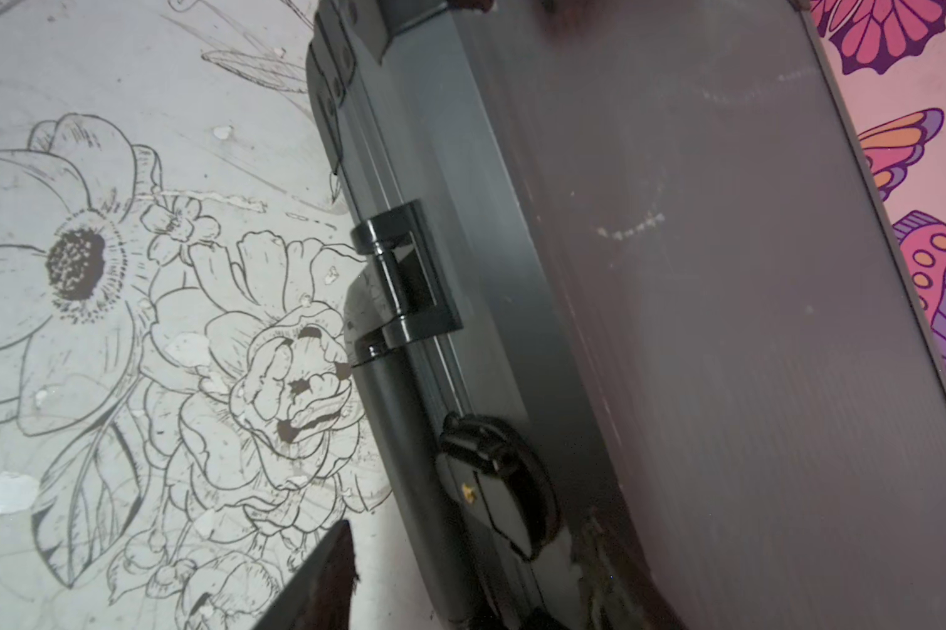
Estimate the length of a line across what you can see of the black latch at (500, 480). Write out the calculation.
Actual size ≈ 4.4 cm
Edges: (443, 425), (556, 534)
Size in the image = √((556 - 443)² + (534 - 425)²) = 157 px
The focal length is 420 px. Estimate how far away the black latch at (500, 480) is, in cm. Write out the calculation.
Distance from the camera = focal length × actual size / size in the image = 420 × 4.4 / 157 = 11.8 cm
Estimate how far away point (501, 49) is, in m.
0.108
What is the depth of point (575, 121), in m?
0.115
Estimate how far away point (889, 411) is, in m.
0.166
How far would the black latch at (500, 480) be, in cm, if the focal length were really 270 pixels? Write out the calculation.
Distance from the camera = focal length × actual size / size in the image = 270 × 4.4 / 157 = 7.6 cm
